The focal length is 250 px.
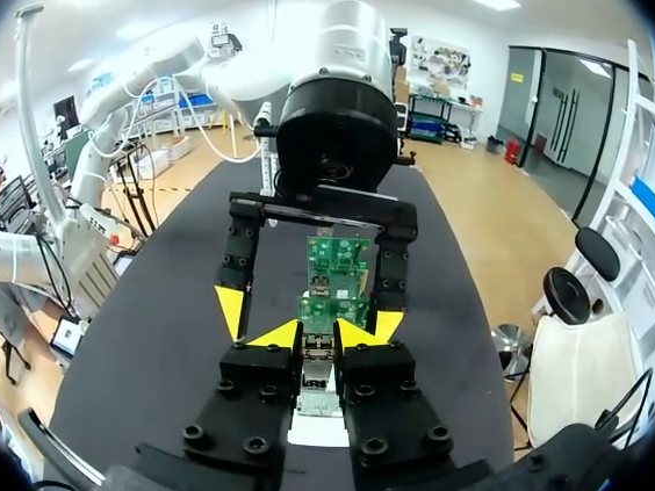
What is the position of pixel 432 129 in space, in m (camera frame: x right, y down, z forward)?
(1.613, -1.763, 3.209)

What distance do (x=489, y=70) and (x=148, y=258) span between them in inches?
191.80

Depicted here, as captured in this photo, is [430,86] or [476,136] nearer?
[430,86]

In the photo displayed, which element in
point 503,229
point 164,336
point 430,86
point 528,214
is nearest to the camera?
point 164,336

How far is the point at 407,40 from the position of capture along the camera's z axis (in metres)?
2.574

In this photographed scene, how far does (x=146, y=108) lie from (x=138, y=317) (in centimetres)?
387.6

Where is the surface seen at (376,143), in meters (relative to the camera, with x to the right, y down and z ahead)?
(0.026, -0.053, 0.118)

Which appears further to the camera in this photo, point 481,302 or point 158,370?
point 481,302

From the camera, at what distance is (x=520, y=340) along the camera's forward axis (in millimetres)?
981

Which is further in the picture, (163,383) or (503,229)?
(503,229)

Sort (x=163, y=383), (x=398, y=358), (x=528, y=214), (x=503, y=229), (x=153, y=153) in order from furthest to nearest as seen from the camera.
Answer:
(x=153, y=153) → (x=528, y=214) → (x=503, y=229) → (x=163, y=383) → (x=398, y=358)

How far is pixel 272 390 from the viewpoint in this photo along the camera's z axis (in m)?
0.071

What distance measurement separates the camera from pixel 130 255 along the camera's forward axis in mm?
933

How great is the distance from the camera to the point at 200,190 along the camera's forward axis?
1.986ft

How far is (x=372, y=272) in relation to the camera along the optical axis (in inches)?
16.28

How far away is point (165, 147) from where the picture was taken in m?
2.677

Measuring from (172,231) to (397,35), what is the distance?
7.619ft

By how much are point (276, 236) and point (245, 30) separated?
13.171ft

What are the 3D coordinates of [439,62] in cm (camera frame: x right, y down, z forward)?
(177.1, -286.2, 275.0)

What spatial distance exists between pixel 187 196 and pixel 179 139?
328.3 cm

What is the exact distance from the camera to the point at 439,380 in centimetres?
26.1

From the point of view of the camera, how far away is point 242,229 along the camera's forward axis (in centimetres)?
16.0

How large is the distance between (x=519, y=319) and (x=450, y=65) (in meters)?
3.788
